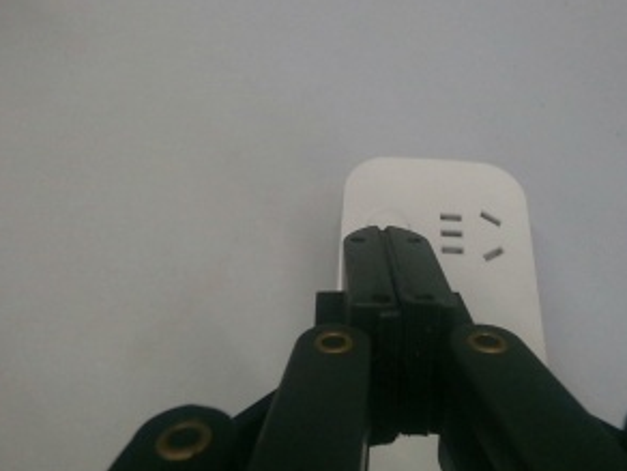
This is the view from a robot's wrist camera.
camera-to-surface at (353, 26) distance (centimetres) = 24.9
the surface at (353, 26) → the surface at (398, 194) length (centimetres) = 12.7
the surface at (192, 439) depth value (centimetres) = 5.6
